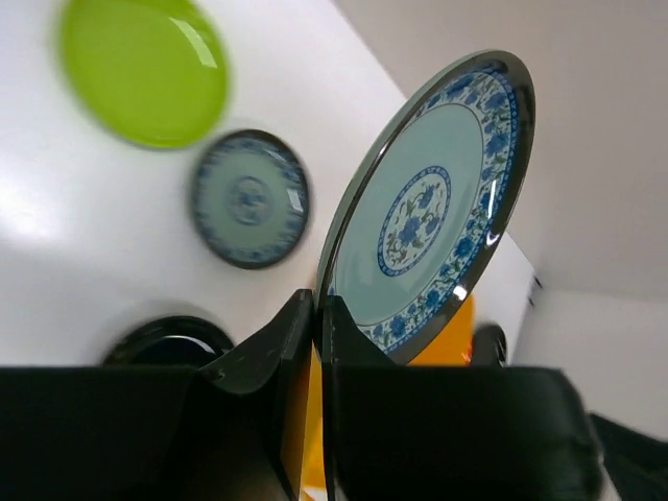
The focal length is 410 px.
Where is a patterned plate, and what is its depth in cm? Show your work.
Location: (252, 200)
Endpoints: (251, 129), (251, 268)
Span in the image = 268 − 129 = 139 px
Actual span ≈ 14.9 cm
Distance = focal length × actual span / span in the image = 410 × 14.9 / 139 = 43.9 cm
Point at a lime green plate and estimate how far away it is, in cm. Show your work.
Location: (144, 62)
Endpoints: (67, 74), (228, 74)
Span in the image = 228 − 67 = 161 px
Actual span ≈ 14.5 cm
Distance = focal length × actual span / span in the image = 410 × 14.5 / 161 = 36.9 cm
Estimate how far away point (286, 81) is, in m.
0.475
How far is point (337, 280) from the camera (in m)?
0.161
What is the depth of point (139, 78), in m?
0.366
